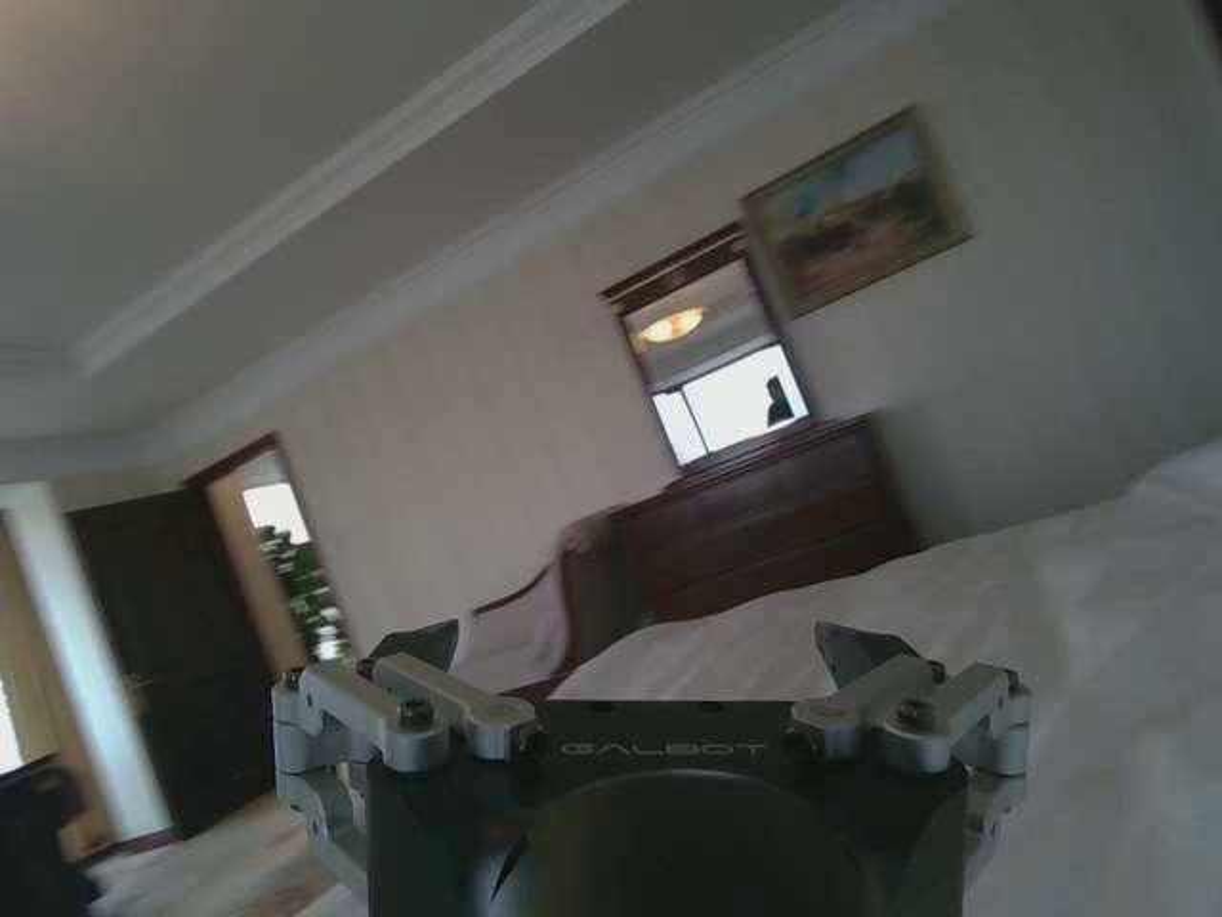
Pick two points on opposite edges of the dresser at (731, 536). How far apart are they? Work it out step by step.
Real size ≈ 114.4 cm
Edge pixels: (633, 576), (888, 474)
Size in pixels = sqrt((888 - 633)^2 + (576 - 474)^2) = 275 px
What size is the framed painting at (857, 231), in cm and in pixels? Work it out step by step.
Real size ≈ 61.0 cm
Edge pixels: (822, 154), (880, 279)
Size in pixels = sqrt((880 - 822)^2 + (279 - 154)^2) = 138 px
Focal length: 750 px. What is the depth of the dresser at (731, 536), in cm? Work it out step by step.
Depth = focal length * real size / size in pixels = 750 * 114.4 / 275 = 312.0 cm
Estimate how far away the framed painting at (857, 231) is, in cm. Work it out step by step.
Depth = focal length * real size / size in pixels = 750 * 61.0 / 138 = 331.5 cm
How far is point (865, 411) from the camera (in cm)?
331.6
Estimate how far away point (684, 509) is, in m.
3.185
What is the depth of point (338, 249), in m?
3.450
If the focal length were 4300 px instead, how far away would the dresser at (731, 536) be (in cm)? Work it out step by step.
Depth = focal length * real size / size in pixels = 4300 * 114.4 / 275 = 1788.8 cm
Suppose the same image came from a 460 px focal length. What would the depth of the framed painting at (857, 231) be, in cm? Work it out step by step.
Depth = focal length * real size / size in pixels = 460 * 61.0 / 138 = 203.3 cm
